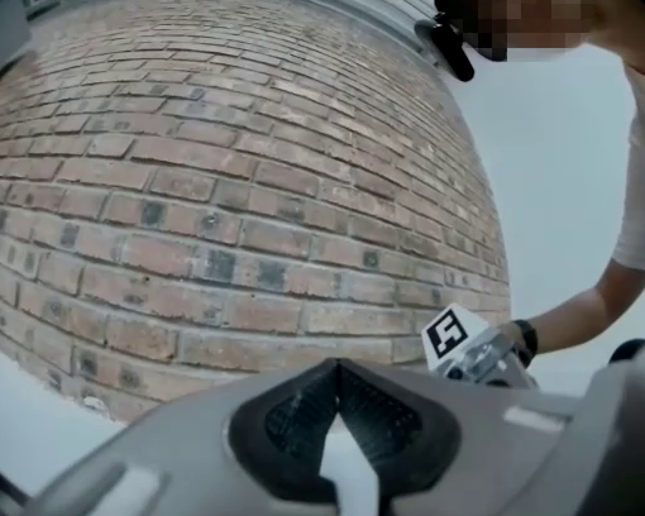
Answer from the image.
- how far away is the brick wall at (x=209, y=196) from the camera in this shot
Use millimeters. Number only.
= 268
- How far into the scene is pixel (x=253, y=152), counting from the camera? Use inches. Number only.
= 12.2
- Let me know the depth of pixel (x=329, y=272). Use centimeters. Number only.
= 31.6
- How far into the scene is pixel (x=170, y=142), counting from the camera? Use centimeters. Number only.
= 25.5
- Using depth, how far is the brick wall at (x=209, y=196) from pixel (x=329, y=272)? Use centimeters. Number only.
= 22.9
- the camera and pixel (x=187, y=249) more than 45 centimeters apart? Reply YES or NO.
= NO
